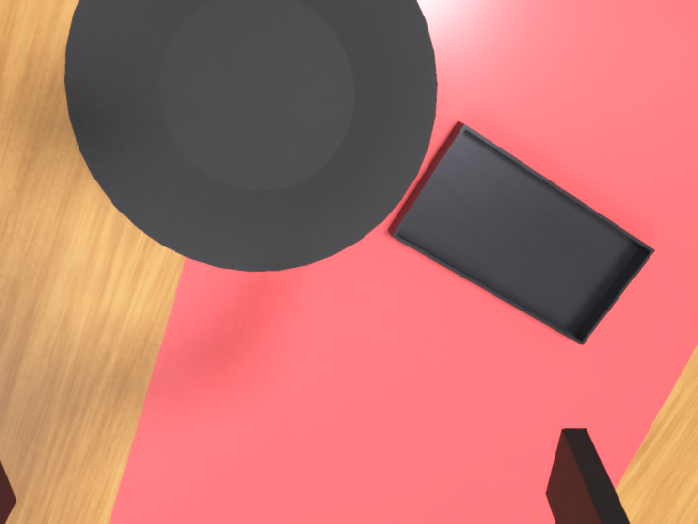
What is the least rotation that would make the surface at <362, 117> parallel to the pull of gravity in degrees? 61
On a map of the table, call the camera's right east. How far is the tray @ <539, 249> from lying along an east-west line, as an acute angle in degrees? 32
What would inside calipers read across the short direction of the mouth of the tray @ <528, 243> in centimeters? 5.7
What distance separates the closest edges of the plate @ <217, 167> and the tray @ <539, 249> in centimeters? 1.4
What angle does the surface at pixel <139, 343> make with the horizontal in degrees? 0
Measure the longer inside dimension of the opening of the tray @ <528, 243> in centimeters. 11.8
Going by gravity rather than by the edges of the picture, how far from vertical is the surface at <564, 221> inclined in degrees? 90
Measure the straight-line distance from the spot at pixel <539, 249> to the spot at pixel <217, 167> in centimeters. 16.2
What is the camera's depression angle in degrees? 68
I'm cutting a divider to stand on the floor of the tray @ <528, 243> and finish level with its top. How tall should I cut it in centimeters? 0.9
